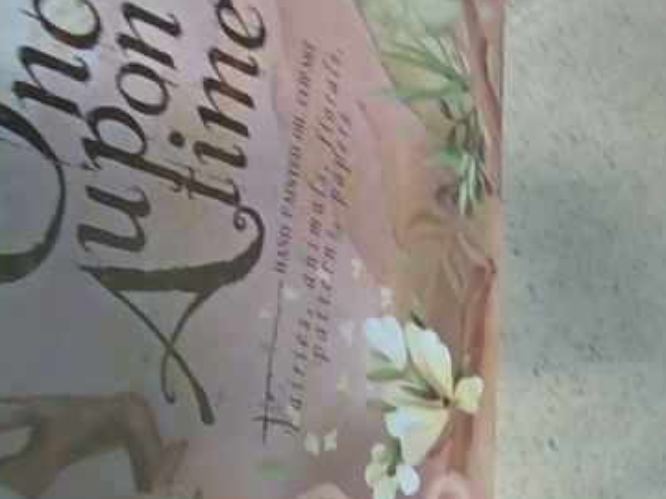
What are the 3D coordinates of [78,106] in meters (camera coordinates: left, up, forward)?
(0.037, 0.020, 0.106)

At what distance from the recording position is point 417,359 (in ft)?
0.46

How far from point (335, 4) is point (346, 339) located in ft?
0.22

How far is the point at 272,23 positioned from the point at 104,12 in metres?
0.03

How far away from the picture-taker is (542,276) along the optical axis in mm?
325

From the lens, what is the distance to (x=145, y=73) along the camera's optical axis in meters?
0.11

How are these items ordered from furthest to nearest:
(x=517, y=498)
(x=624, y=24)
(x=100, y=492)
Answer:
(x=624, y=24)
(x=517, y=498)
(x=100, y=492)

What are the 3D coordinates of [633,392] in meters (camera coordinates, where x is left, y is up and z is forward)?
(-0.150, -0.072, 0.353)

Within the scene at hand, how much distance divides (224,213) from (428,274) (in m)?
0.05

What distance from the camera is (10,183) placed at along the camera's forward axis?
0.319 feet

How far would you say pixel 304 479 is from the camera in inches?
4.65

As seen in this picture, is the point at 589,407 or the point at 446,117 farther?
the point at 589,407

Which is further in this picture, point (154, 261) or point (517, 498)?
point (517, 498)

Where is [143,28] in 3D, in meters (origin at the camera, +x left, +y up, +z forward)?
(0.030, 0.034, 0.116)

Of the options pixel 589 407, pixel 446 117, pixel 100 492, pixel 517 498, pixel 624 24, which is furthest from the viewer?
pixel 624 24

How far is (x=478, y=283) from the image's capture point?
0.528 feet

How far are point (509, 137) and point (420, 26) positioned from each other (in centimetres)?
17.9

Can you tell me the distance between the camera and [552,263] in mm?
332

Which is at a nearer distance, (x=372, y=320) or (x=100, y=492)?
(x=100, y=492)

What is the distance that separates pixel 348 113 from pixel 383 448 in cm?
6.4

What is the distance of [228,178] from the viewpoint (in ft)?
0.39

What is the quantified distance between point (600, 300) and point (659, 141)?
13.7 centimetres

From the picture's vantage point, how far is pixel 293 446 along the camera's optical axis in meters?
0.12
